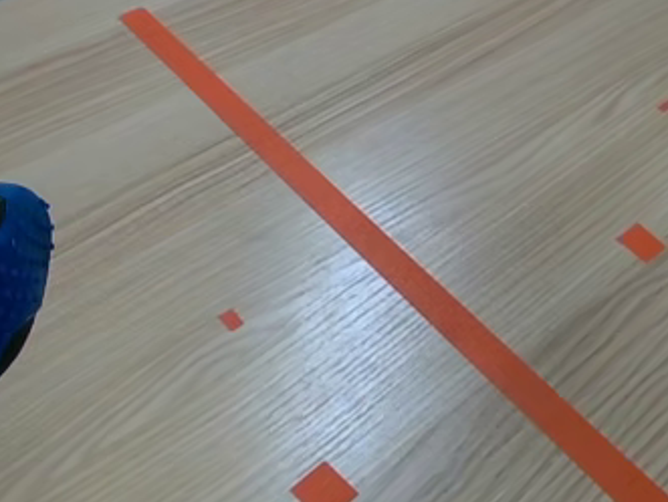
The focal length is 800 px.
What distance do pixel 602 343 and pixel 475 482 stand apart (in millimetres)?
94

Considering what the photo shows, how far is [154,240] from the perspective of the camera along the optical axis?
391mm

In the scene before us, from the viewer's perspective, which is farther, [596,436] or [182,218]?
[182,218]

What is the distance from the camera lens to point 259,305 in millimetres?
374

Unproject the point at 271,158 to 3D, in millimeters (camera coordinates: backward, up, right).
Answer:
(-428, 51, -34)

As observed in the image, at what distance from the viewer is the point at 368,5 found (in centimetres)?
51.5

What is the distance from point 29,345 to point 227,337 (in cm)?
8.8

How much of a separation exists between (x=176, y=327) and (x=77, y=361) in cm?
4.5

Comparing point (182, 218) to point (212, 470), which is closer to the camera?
point (212, 470)

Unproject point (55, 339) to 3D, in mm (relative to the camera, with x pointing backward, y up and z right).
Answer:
(-356, -40, -125)

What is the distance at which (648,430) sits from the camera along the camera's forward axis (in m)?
0.351

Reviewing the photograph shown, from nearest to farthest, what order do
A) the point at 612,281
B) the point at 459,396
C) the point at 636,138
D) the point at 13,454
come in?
the point at 13,454, the point at 459,396, the point at 612,281, the point at 636,138

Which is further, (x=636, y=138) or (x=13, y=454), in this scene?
(x=636, y=138)

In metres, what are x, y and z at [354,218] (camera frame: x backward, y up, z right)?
(-0.409, 0.017, 0.010)

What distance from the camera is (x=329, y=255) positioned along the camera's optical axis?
0.394 metres

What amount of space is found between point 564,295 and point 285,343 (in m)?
0.137

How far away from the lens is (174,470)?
0.326 m

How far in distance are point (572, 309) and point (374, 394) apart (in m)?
0.107

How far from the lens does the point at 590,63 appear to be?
19.44 inches

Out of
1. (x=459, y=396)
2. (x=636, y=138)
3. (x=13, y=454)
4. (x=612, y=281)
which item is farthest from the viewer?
(x=636, y=138)

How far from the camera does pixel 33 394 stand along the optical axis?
341 mm

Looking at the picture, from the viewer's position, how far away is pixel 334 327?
0.370m

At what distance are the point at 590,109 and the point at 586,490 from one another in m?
0.231
